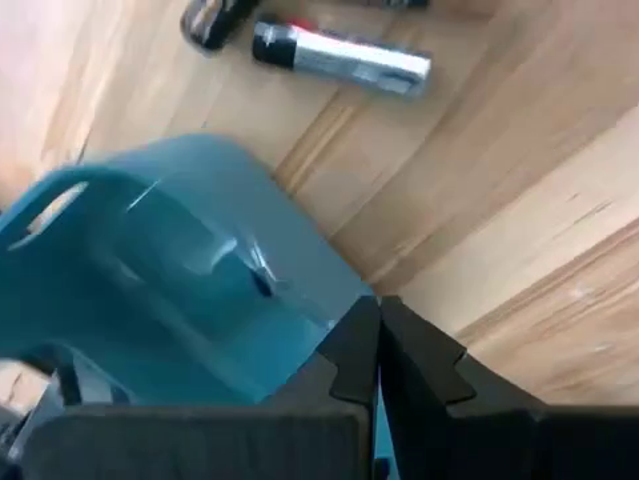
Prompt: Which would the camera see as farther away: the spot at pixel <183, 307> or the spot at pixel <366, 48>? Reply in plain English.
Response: the spot at pixel <183, 307>

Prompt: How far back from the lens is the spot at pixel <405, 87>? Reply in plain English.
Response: Roughly 12.2 cm.

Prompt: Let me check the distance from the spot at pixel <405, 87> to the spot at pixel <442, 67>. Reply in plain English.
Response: roughly 1.3 cm

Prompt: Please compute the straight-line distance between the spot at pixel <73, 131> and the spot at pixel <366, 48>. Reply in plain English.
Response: Around 11.7 cm, point to point.

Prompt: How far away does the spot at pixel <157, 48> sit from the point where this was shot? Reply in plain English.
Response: Roughly 14.2 cm.

